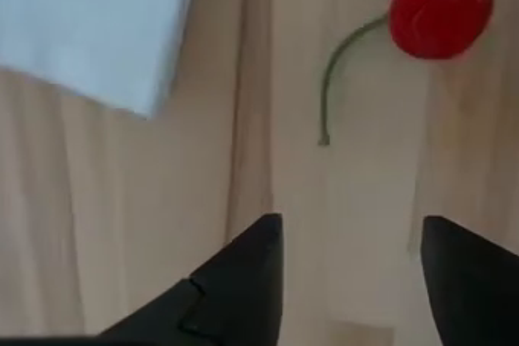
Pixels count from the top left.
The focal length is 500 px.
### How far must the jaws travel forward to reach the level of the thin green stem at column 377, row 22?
3.4 cm.

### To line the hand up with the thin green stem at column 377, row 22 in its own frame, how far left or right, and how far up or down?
Right: 0.7 cm, then up: 4.4 cm.

